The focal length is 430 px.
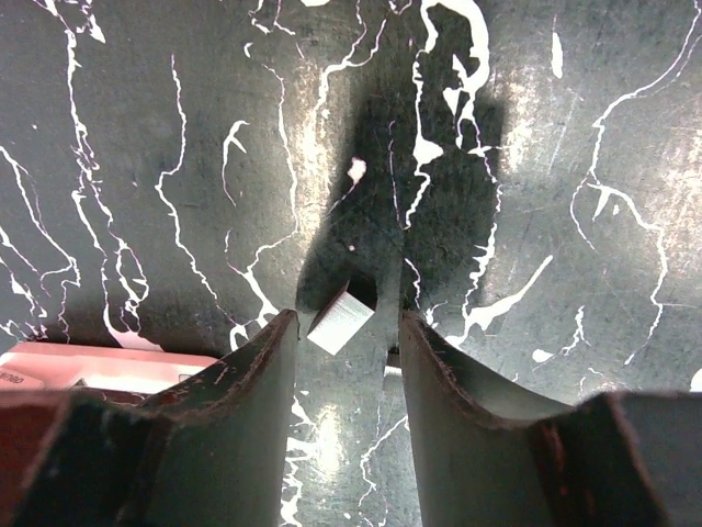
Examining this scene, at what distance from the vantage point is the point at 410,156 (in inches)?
4.91

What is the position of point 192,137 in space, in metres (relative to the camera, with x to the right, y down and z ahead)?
(-0.050, -0.040, 0.132)

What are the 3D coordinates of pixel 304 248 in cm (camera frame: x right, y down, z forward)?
(-1.7, -0.7, 14.5)

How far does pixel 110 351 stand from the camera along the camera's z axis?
0.593 ft

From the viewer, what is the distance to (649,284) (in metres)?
0.131

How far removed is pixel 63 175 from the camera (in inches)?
5.76

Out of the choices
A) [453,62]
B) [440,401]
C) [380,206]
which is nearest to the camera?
[440,401]

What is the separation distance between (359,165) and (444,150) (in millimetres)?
25

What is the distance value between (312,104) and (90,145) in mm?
77

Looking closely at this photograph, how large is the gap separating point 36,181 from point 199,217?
0.199ft

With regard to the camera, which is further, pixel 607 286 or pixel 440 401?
pixel 607 286

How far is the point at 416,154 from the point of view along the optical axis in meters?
0.124

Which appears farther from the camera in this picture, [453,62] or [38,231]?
[38,231]

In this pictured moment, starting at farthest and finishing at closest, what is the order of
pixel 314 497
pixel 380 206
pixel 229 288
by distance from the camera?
pixel 314 497 → pixel 229 288 → pixel 380 206

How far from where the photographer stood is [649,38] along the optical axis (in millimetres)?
102

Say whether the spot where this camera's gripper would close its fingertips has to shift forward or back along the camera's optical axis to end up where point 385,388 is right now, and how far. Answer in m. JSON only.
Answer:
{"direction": "forward", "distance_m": 0.020}

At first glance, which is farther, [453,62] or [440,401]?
[453,62]

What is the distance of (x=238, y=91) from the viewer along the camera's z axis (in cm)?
12.3

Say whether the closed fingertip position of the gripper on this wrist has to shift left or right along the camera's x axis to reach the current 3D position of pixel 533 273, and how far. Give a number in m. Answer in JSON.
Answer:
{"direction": "right", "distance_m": 0.058}

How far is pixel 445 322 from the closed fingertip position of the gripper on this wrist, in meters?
0.033

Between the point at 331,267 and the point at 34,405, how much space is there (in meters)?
0.115

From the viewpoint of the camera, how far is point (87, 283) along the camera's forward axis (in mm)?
169

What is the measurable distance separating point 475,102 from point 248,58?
6.4 cm

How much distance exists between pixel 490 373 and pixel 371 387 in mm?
86

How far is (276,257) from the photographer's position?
0.486ft

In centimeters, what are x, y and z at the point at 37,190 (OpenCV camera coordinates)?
(-11.3, -2.8, 15.1)

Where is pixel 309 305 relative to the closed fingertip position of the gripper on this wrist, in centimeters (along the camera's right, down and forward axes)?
(-1.5, -0.6, 0.7)
